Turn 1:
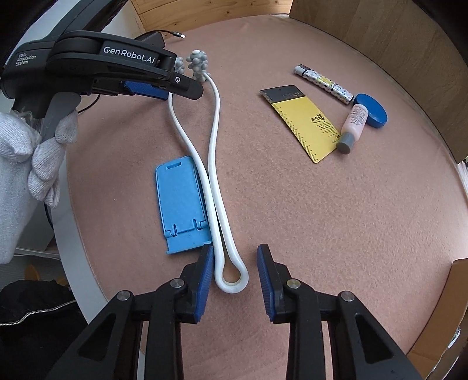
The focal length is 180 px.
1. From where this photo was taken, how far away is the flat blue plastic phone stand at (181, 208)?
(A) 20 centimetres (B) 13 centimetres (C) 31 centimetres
B
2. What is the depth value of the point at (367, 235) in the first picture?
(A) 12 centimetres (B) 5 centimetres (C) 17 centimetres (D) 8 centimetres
A
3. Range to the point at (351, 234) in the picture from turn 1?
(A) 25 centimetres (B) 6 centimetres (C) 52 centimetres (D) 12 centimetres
D
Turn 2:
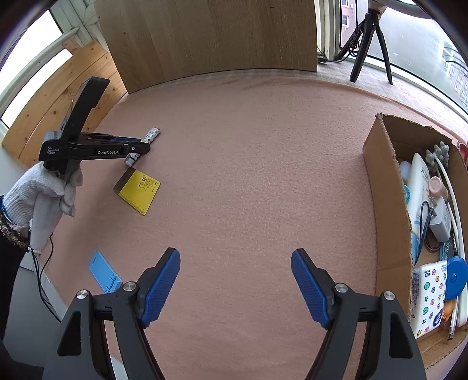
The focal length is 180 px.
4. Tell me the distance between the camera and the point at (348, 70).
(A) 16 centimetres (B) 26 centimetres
B
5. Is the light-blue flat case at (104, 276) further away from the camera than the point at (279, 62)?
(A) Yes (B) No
B
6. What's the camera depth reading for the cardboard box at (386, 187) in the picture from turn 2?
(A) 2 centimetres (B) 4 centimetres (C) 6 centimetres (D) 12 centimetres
D
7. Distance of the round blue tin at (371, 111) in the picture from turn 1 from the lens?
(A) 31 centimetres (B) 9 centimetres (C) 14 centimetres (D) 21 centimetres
C
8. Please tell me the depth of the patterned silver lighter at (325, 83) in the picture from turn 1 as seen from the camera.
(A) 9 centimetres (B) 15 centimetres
B
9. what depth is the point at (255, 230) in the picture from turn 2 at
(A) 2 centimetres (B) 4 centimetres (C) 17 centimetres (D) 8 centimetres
C
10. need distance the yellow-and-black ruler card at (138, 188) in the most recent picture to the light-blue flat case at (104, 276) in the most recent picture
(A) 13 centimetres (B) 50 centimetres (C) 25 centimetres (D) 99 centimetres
A
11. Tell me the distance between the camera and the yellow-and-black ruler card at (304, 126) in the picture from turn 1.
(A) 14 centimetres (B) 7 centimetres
A
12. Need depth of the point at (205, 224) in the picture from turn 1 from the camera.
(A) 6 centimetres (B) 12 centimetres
B
